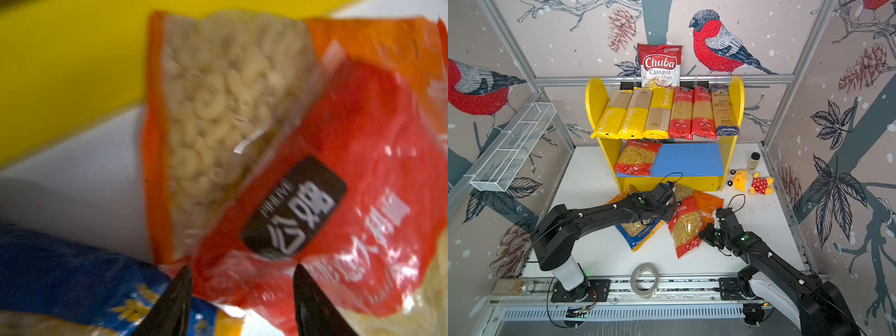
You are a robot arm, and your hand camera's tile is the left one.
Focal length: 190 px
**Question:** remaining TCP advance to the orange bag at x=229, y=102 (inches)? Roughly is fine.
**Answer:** 3

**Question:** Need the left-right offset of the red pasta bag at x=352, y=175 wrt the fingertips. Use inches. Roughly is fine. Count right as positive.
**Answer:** 2

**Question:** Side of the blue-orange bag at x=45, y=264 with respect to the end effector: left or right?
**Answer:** left

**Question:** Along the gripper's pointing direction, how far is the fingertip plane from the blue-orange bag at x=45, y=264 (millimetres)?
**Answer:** 19

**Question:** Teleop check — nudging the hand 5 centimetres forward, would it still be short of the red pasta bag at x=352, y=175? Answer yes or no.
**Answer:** No.

